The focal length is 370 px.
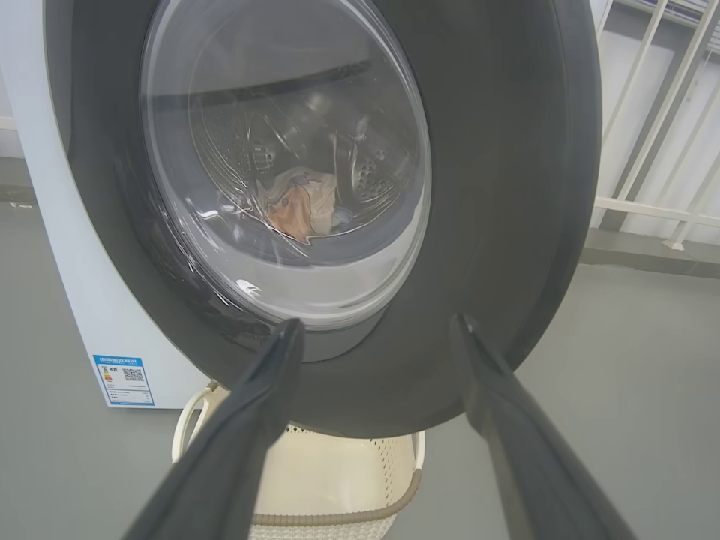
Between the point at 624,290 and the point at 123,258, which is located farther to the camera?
the point at 624,290

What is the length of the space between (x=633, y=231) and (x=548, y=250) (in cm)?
163.1

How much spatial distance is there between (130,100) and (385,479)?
1.833 feet

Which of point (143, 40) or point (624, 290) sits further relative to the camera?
point (624, 290)

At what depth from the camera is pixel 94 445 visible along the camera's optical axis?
543 mm

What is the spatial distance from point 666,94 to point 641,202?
1.294 ft

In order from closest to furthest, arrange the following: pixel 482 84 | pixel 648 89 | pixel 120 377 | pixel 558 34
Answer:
pixel 558 34
pixel 482 84
pixel 120 377
pixel 648 89

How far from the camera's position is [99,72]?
12.06 inches

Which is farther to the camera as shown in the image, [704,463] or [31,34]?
[704,463]

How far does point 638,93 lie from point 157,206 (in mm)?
1500

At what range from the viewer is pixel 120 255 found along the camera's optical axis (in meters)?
0.395

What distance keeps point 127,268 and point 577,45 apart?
436mm

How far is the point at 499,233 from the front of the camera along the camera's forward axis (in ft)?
0.634

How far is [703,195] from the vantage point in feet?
4.196

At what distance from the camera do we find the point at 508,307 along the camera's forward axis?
7.97 inches

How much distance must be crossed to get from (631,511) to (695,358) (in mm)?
594

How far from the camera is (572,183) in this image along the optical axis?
6.34 inches

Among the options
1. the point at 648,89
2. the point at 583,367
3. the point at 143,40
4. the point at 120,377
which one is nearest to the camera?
the point at 143,40

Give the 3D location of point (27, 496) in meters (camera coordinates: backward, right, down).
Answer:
(-0.473, -0.428, 0.291)

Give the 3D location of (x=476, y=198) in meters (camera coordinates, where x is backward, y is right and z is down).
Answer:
(-0.197, 0.065, -0.040)

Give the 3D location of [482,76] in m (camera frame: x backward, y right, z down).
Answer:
(-0.172, 0.061, -0.096)

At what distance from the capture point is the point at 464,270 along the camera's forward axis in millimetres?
217

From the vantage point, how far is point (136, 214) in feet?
1.250
